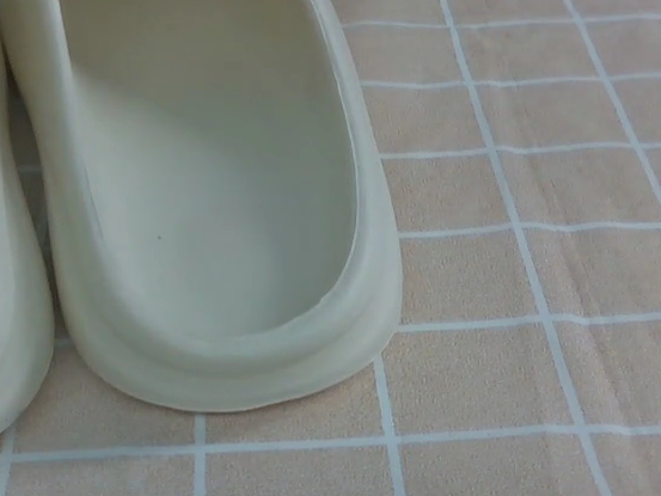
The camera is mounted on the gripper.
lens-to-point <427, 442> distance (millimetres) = 272
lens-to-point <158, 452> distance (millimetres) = 267
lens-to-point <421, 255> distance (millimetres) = 328
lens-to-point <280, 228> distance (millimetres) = 307
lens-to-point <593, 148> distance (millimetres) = 370
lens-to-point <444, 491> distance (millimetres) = 261
